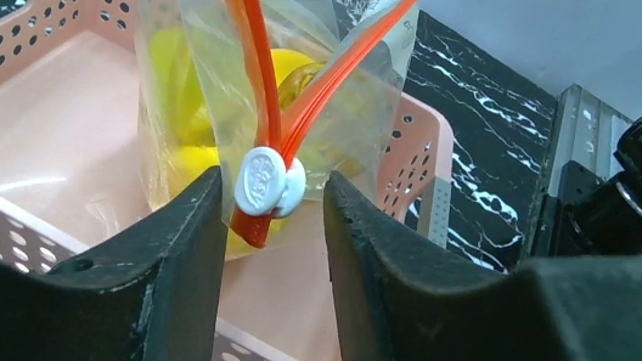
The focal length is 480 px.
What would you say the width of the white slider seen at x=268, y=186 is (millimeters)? About 17 millimeters
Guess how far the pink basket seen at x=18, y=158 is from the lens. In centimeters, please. About 28.2 centimeters
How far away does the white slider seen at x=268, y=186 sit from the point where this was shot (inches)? About 4.5 inches
